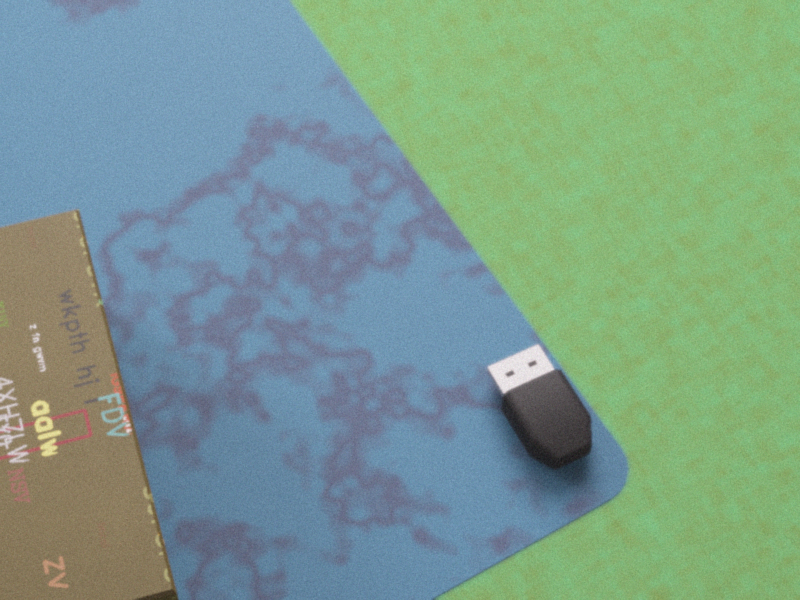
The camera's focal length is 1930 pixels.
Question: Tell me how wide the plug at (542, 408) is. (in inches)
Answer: 0.7 inches

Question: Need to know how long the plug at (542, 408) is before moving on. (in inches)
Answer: 1.2 inches

